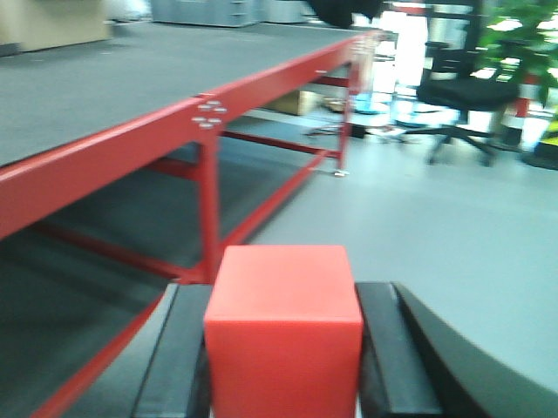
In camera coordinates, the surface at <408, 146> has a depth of 300 cm.
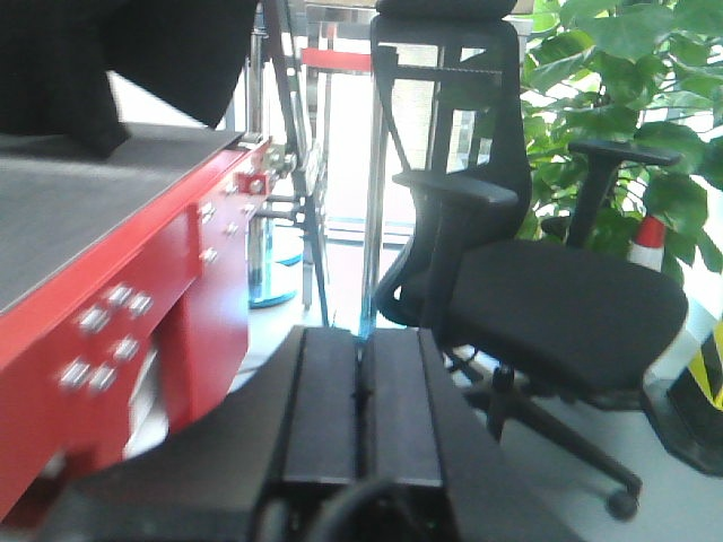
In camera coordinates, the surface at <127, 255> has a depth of 43 cm.
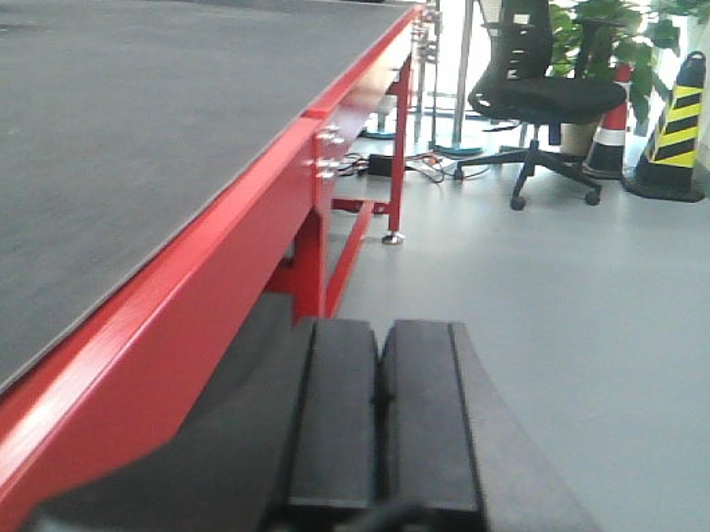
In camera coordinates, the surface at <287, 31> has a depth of 147 cm.
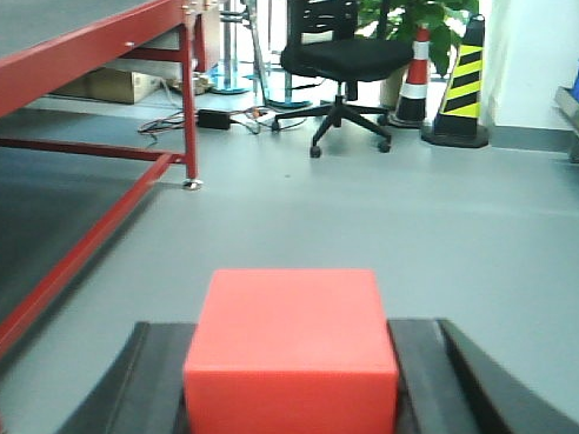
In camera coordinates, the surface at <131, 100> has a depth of 343 cm.
